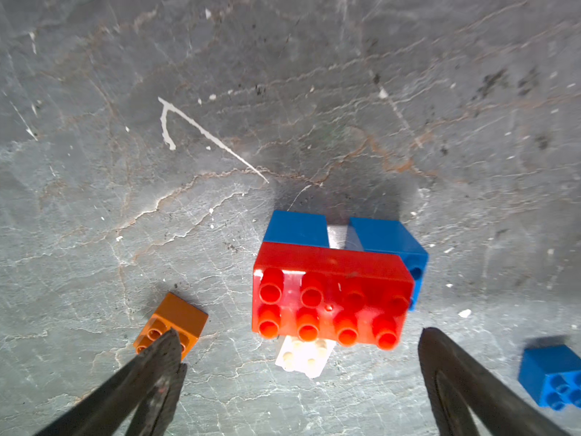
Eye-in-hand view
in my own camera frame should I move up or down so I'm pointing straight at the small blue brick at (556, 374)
Down

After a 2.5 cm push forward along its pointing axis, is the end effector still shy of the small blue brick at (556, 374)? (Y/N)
Y

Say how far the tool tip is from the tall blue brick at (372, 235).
~6.3 cm

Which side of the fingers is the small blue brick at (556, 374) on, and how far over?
Right by 17.1 cm

